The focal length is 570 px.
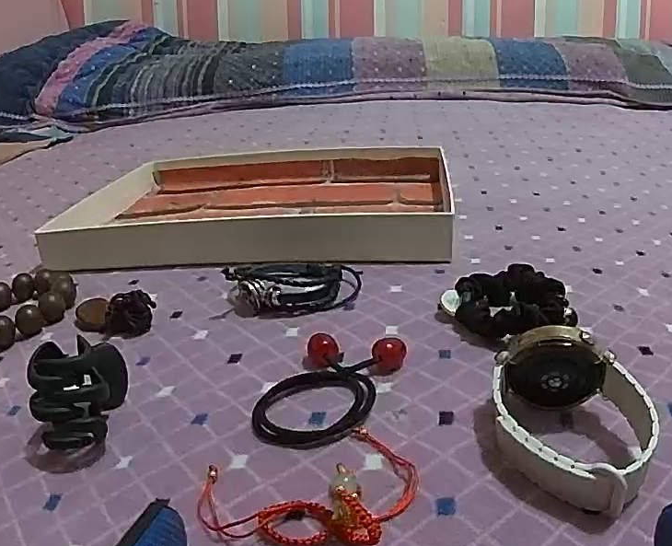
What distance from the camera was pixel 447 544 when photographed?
170 millimetres

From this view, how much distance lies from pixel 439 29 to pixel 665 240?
5.157 ft

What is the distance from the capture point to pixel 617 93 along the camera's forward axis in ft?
3.92

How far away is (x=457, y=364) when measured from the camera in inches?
10.44

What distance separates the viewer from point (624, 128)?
903 mm

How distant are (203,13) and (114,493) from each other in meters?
1.95

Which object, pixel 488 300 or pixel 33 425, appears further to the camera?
pixel 488 300

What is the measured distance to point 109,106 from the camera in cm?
130.6

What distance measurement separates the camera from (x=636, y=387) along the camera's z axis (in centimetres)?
19.3

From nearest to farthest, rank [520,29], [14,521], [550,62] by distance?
[14,521] → [550,62] → [520,29]

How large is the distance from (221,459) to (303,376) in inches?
2.28

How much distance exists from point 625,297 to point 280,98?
3.493 ft

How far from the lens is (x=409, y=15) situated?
1766 millimetres

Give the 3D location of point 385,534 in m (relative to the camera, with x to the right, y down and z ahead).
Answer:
(0.015, 0.087, 0.176)

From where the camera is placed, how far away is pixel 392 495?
0.629 feet

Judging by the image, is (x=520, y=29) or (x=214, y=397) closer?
(x=214, y=397)

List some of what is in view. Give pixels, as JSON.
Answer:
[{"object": "red braided cord bracelet", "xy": [324, 514]}]

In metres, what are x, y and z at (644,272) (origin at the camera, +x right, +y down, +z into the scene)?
(0.212, -0.005, 0.354)
